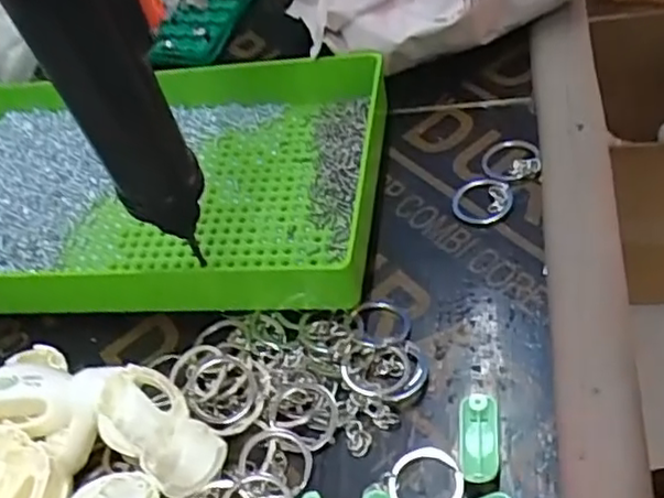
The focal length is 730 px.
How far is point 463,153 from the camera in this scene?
39.1 cm

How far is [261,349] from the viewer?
326 millimetres

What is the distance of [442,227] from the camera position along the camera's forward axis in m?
0.362

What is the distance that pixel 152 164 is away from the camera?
28.6 cm

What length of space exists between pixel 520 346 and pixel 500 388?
0.022m

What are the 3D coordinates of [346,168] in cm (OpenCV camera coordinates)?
(0.8, -4.1, 37.6)

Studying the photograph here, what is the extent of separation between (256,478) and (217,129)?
212 millimetres

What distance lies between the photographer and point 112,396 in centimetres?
31.5

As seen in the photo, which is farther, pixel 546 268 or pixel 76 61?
pixel 546 268

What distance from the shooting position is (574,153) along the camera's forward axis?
36.4 centimetres

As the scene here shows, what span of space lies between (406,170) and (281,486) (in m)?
0.183

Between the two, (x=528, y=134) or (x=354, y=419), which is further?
(x=528, y=134)

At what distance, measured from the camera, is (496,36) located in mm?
422

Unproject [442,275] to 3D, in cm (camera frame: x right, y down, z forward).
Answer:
(5.2, 1.3, 34.1)

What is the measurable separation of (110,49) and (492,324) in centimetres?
18.7

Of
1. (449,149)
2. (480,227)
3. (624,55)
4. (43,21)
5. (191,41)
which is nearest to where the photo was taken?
(43,21)

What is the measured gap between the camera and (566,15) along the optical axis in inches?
16.52

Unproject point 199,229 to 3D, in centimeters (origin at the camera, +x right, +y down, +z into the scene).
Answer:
(-6.7, -0.9, 37.7)

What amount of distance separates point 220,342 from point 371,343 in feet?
0.233

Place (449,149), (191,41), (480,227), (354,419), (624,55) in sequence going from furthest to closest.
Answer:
1. (624,55)
2. (191,41)
3. (449,149)
4. (480,227)
5. (354,419)

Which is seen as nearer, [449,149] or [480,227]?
[480,227]

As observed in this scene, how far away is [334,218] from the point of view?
36.1 cm

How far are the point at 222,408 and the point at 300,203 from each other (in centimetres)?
11.4
